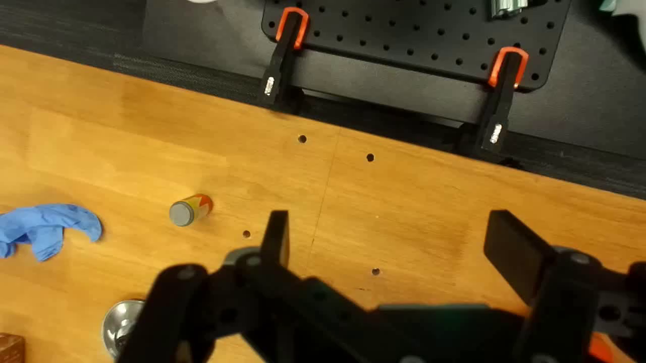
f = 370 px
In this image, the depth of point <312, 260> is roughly 17.2 in.
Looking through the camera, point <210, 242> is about 17.9 in away.
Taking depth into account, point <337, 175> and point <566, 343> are 13.9 in apart.
